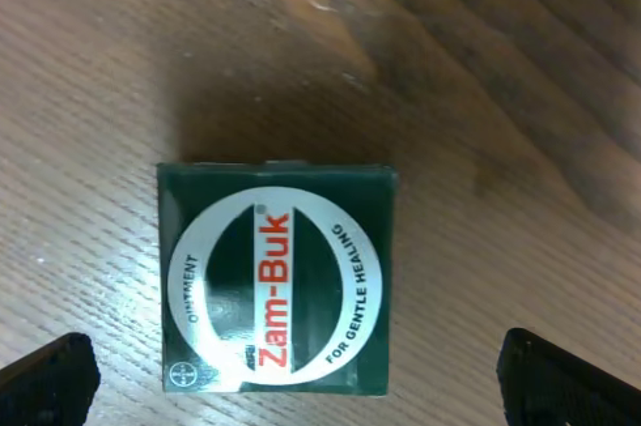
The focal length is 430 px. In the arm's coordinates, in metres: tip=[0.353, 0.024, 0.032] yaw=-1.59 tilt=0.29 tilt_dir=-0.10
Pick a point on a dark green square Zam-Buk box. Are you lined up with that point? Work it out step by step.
Dark green square Zam-Buk box: pixel (276, 228)
Going straight down, the gripper lands at: (281, 318)
Gap right in the picture ≈ -0.001 m
Gap up in the picture ≈ 0.025 m
Picture right, in the arm's axes = (cos(yaw), sin(yaw)) = (cos(-1.59), sin(-1.59)) = (-0.019, -1.000)
Picture up, in the arm's axes = (-sin(yaw), cos(yaw)) = (1.000, -0.019)
Move = gap right × picture right + gap up × picture up = -0.001 × (-0.019, -1.000) + 0.025 × (1.000, -0.019) = (0.025, 0.001) m
Goal = tip + move = (0.353, 0.024) + (0.025, 0.001) = (0.378, 0.025) m
Length of the move = √(0.025² + 0.001²) = 0.025 m
Lined up (within 0.02 m)? 0.025 ≥ 0.02, so no
